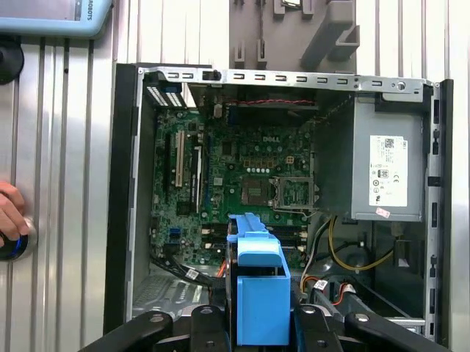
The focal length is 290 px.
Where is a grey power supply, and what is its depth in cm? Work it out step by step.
Location: (367, 147)
Edges: (368, 219), (371, 97)
Size in the image = sqrt((371 - 368)**2 + (219 - 97)**2) = 122 px
True size ~ 13.5 cm
Distance = focal length * true size / size in the image = 290 * 13.5 / 122 = 32.1 cm
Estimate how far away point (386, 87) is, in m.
0.309
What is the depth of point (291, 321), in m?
0.116
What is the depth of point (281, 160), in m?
0.459
